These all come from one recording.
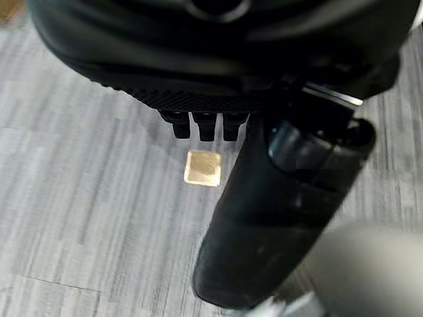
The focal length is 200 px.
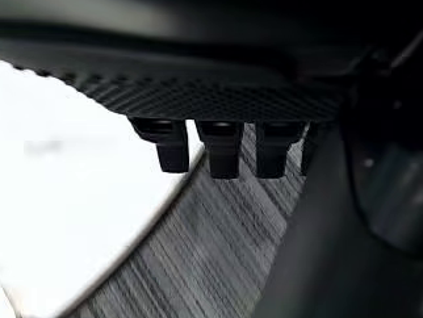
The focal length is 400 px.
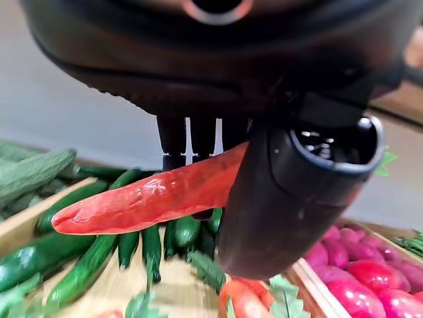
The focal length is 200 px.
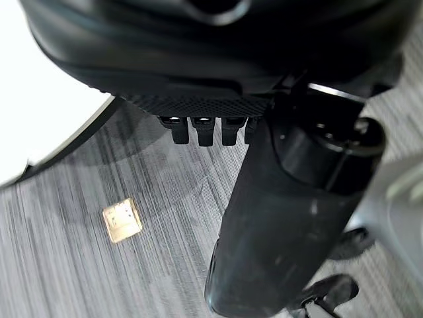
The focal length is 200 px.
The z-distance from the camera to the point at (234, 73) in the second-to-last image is 53 millimetres.
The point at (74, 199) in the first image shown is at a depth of 680 millimetres.
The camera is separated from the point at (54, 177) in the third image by 339 millimetres.
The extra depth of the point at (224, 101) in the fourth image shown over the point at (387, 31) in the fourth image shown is 24 millimetres.
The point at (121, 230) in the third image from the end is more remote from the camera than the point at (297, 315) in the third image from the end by 195 millimetres.
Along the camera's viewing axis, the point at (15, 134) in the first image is 771 millimetres out.
